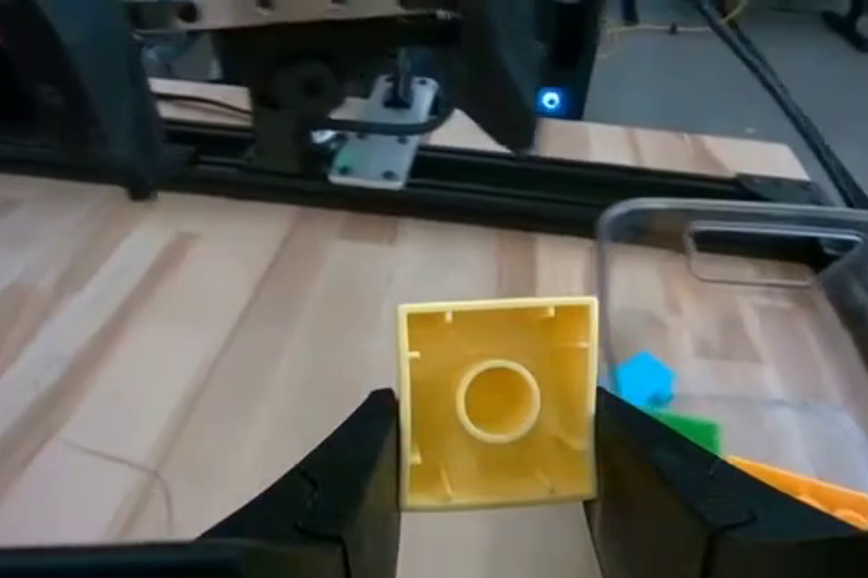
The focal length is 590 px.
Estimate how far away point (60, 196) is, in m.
0.406
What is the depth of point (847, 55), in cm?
317.2
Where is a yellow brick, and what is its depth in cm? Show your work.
Position in the image: (499, 403)
Opposite edges: (497, 300), (500, 507)
Apparent size = √((500 - 497)² + (507 - 300)²) = 207 px
Actual size ≈ 3.2 cm
Depth = focal length · actual size / apparent size = 590 · 3.2 / 207 = 9.1 cm
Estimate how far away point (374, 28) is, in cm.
18.7
